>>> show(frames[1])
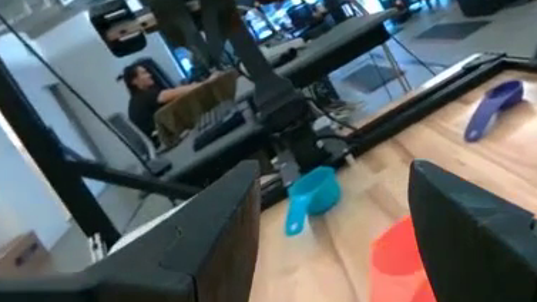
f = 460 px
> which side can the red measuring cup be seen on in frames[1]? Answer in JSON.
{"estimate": "right"}
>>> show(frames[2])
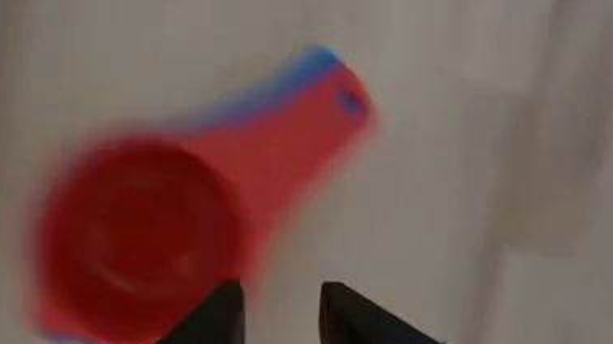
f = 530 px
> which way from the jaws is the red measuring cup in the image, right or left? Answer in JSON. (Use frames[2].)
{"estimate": "left"}
